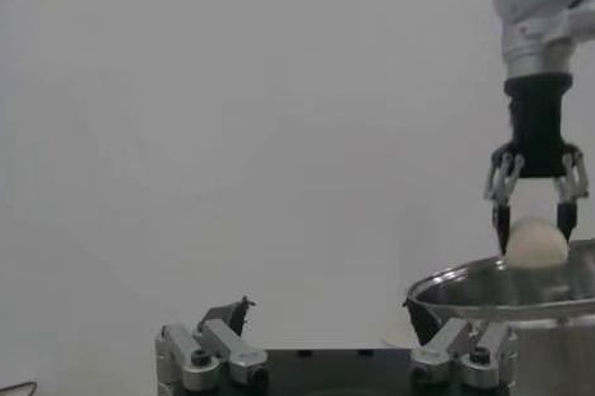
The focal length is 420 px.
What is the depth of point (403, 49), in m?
0.709
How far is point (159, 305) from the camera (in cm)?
67.8
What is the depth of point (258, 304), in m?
0.689
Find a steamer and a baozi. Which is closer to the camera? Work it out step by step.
Steamer: at (586, 313), depth ~ 27.3 cm
Baozi: at (534, 244), depth ~ 43.7 cm
Comparison: 27.3 < 43.7
Closer to the camera: steamer
